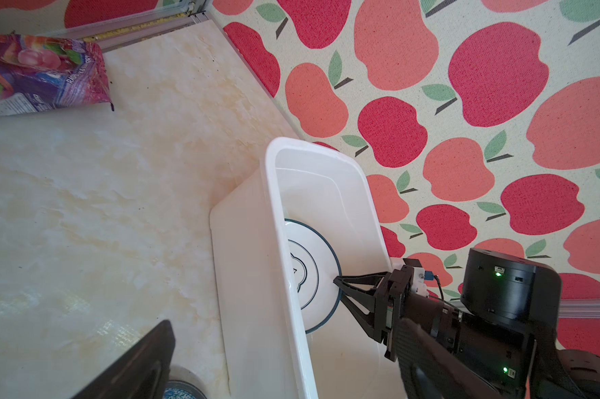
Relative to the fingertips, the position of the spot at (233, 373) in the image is lower.
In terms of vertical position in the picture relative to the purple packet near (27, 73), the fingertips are further down.
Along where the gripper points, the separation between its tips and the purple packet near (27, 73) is 17.9 cm.
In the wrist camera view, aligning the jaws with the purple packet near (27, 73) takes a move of 24.3 cm left and 9.0 cm up.
